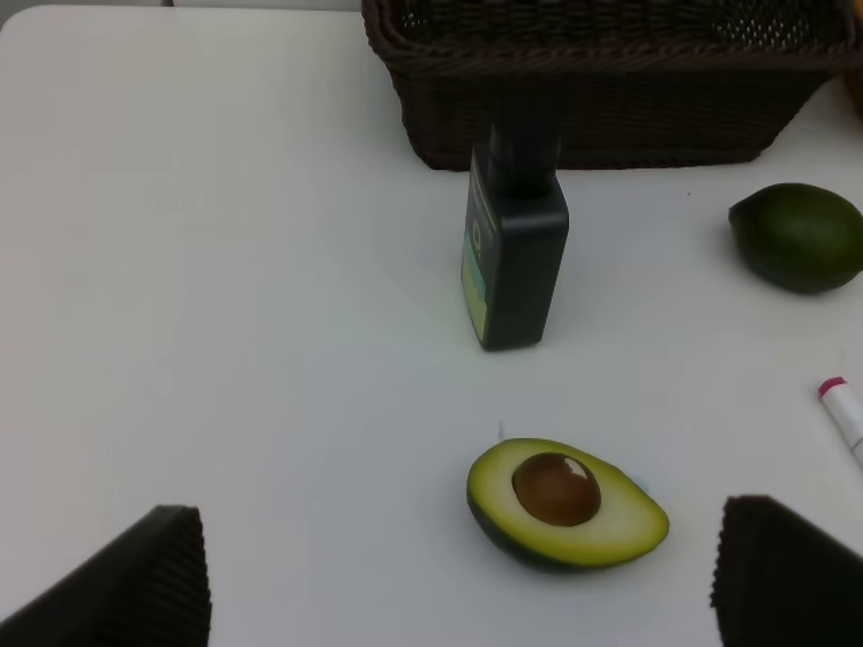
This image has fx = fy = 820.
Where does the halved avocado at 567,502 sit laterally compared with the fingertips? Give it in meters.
Right by 0.053 m

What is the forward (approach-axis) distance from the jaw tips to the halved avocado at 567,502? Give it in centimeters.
~19.6 cm

